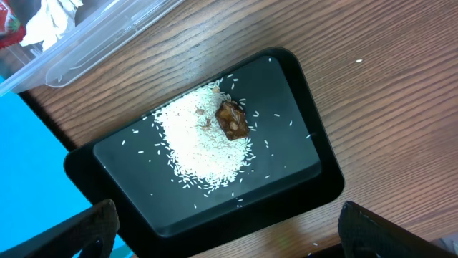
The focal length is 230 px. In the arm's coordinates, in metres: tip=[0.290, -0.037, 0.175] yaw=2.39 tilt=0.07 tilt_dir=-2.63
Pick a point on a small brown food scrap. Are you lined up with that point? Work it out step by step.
Small brown food scrap: pixel (230, 115)
Where the gripper would land: (224, 106)
Offset right in the image: about 0.005 m
Offset up in the image: about -0.009 m
Image right, in the arm's axes = (cos(yaw), sin(yaw)) = (cos(2.39), sin(2.39)) = (-0.731, 0.683)
Image up, in the arm's axes = (-sin(yaw), cos(yaw)) = (-0.683, -0.731)
Move = offset right * image right + offset up * image up = 0.005 * (-0.731, 0.683) + (-0.009) * (-0.683, -0.731) = (0.002, 0.010) m
Goal = tip + move = (0.290, -0.037) + (0.002, 0.010) = (0.292, -0.027) m
Length of the move = sqrt(0.002^2 + 0.010^2) = 0.010 m
Lined up (within 0.02 m)? 0.010 < 0.02, so yes
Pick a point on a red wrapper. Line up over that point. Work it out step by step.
Red wrapper: pixel (18, 31)
Where the gripper would land: (224, 106)
Offset right in the image: about -0.196 m
Offset up in the image: about 0.074 m
Image right, in the arm's axes = (cos(yaw), sin(yaw)) = (cos(2.39), sin(2.39)) = (-0.731, 0.683)
Image up, in the arm's axes = (-sin(yaw), cos(yaw)) = (-0.683, -0.731)
Move = offset right * image right + offset up * image up = -0.196 * (-0.731, 0.683) + 0.074 * (-0.683, -0.731) = (0.093, -0.188) m
Goal = tip + move = (0.290, -0.037) + (0.093, -0.188) = (0.383, -0.225) m
Length of the move = sqrt(0.093^2 + (-0.188)^2) = 0.210 m
Already lined up (within 0.02 m)? 0.210 >= 0.02, so no
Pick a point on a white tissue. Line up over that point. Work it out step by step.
White tissue: pixel (51, 22)
Where the gripper would land: (224, 106)
Offset right in the image: about -0.162 m
Offset up in the image: about 0.081 m
Image right, in the arm's axes = (cos(yaw), sin(yaw)) = (cos(2.39), sin(2.39)) = (-0.731, 0.683)
Image up, in the arm's axes = (-sin(yaw), cos(yaw)) = (-0.683, -0.731)
Move = offset right * image right + offset up * image up = -0.162 * (-0.731, 0.683) + 0.081 * (-0.683, -0.731) = (0.063, -0.170) m
Goal = tip + move = (0.290, -0.037) + (0.063, -0.170) = (0.353, -0.207) m
Length of the move = sqrt(0.063^2 + (-0.170)^2) = 0.181 m
Already lined up (within 0.02 m)? 0.181 >= 0.02, so no
